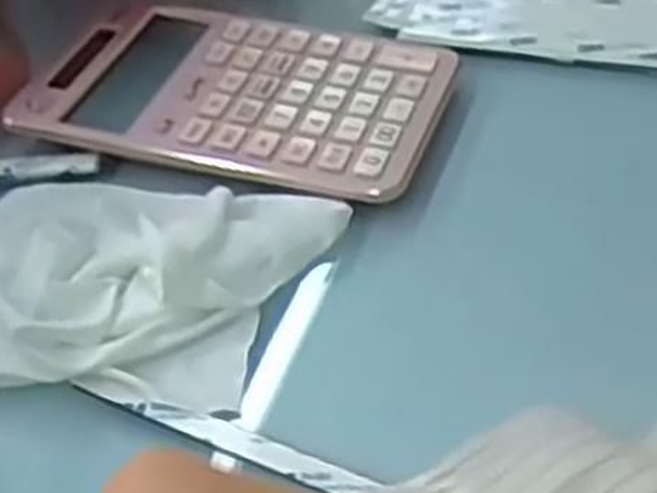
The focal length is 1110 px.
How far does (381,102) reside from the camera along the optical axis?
0.474 metres

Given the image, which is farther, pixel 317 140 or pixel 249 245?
pixel 317 140

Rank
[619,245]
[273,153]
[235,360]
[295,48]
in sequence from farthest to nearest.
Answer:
[619,245] → [295,48] → [273,153] → [235,360]

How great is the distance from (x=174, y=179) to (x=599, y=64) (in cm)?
19.7

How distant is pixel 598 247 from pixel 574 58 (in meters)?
0.132

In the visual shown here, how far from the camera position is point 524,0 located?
0.547 metres

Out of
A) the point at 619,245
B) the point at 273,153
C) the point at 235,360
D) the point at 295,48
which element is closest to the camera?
the point at 235,360

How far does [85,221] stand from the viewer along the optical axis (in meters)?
0.444

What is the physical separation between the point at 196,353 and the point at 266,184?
0.299ft

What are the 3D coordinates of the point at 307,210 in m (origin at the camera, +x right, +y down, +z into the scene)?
(-0.008, -0.014, 0.431)

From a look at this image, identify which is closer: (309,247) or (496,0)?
(309,247)

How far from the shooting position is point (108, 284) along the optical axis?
397 millimetres

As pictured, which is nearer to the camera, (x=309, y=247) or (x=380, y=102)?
(x=309, y=247)

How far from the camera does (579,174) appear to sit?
1.832 ft

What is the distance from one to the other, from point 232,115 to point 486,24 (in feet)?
0.450

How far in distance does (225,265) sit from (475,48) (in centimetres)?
18.1

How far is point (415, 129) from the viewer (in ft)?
1.502

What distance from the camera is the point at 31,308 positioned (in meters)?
0.400

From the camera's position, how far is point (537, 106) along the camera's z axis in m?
0.525

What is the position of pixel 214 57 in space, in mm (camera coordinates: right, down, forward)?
(-51, -84, 504)

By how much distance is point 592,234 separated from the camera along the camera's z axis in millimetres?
592

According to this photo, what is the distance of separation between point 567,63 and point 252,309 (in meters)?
0.203

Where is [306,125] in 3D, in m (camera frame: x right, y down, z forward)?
(-0.009, -0.050, 0.464)
